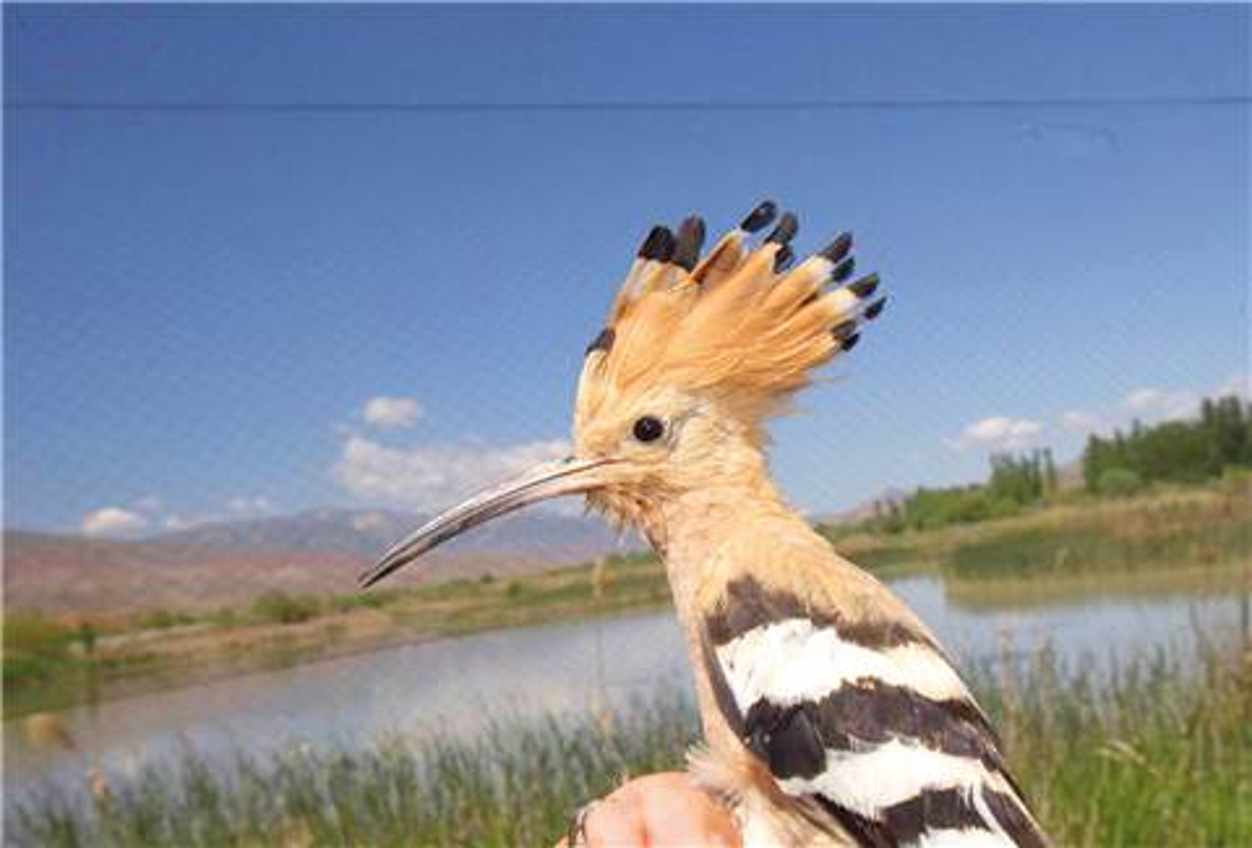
camera depth of the hoopoe bird: 373 mm
3D distance between the hoopoe bird near (755,562) and the point at (723,397): 44 mm
distance from camera to the point at (775,230): 389 mm
sensor-to-point at (872,708) distance: 350 mm
viewer distance to the point at (695,324): 391 mm
camera depth of the point at (723,397): 401 mm
real distance the point at (775,230) to the point at (872,708): 103 mm
